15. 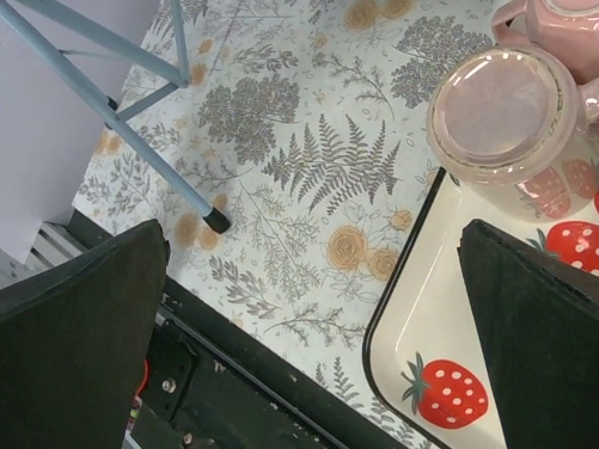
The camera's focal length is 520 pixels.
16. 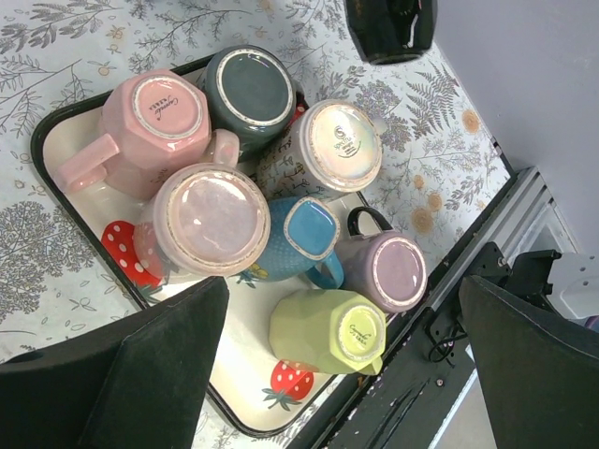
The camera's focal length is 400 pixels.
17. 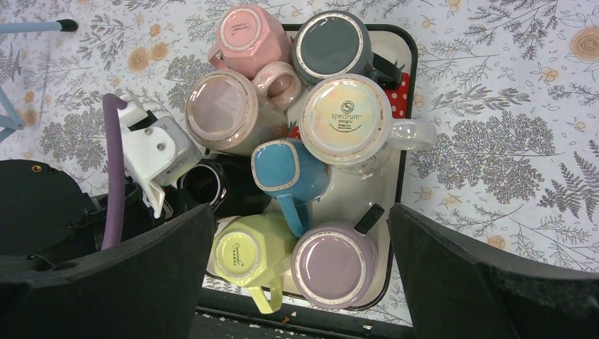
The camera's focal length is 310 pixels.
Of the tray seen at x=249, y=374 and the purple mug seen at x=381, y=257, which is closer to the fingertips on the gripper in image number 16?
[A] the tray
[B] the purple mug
[B] the purple mug
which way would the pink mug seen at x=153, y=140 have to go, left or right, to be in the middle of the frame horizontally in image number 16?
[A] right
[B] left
[A] right
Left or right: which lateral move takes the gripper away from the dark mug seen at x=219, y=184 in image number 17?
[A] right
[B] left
[A] right
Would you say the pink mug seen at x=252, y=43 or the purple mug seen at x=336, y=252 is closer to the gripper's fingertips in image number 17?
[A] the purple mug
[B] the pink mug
[A] the purple mug
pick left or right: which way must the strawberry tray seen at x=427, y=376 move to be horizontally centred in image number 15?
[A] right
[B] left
[B] left
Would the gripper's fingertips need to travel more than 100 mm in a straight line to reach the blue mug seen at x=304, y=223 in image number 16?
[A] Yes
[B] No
[A] Yes
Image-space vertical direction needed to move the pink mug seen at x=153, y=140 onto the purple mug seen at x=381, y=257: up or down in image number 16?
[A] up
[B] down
[B] down
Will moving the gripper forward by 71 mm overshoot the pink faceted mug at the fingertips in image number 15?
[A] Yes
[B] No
[B] No
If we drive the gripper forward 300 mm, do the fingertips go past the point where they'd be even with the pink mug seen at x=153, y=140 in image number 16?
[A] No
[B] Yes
[B] Yes
